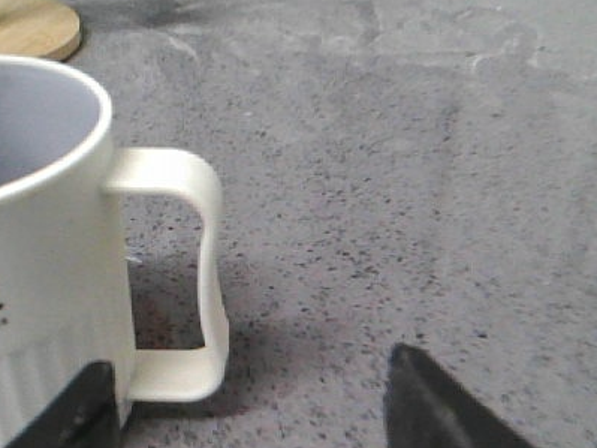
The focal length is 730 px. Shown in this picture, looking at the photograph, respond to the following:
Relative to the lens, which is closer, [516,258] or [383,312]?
[383,312]

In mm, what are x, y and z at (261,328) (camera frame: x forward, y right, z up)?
(253, -13, -36)

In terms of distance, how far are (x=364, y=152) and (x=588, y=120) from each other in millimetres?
120

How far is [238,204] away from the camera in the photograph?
1.032 ft

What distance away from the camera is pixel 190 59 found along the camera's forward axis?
442 millimetres

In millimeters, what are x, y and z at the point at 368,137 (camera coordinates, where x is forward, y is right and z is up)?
(368, 35, 43)

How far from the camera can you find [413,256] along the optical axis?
289 mm

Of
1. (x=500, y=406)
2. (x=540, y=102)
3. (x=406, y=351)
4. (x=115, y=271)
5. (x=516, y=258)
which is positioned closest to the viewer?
(x=406, y=351)

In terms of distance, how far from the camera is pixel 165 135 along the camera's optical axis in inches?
14.26

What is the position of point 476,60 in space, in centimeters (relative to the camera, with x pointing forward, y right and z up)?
(44.7, 10.5, 9.7)

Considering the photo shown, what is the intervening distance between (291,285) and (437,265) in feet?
0.187

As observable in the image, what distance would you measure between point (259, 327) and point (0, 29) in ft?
0.972

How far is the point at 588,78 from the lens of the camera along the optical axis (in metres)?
0.427

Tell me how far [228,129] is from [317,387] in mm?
174

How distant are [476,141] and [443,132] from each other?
1.7cm

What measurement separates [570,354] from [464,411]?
0.560ft

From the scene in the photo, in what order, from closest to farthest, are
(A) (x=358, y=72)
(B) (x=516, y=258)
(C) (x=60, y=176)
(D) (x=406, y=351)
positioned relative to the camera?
(D) (x=406, y=351) < (C) (x=60, y=176) < (B) (x=516, y=258) < (A) (x=358, y=72)

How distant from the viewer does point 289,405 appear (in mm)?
227

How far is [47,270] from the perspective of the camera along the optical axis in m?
0.160

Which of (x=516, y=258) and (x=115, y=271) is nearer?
(x=115, y=271)

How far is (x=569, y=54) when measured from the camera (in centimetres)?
45.5

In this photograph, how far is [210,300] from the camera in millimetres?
186

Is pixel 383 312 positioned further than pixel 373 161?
No
